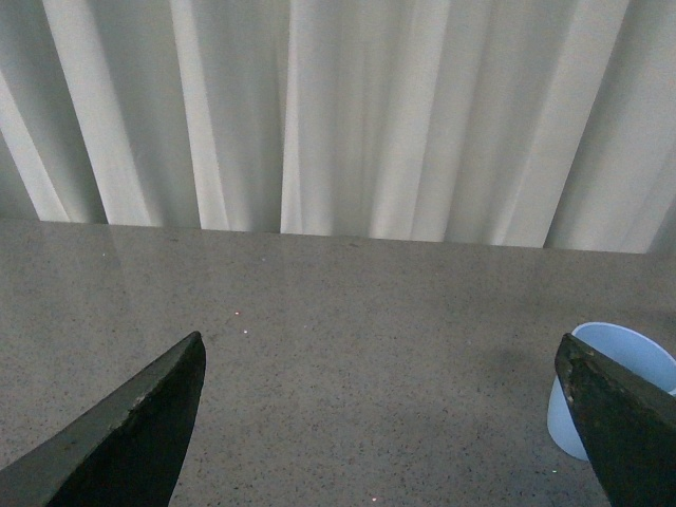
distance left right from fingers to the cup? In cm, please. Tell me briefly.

23.9 cm to the right, more or less.

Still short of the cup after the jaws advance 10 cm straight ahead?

yes

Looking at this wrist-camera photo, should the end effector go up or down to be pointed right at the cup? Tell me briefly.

Down.

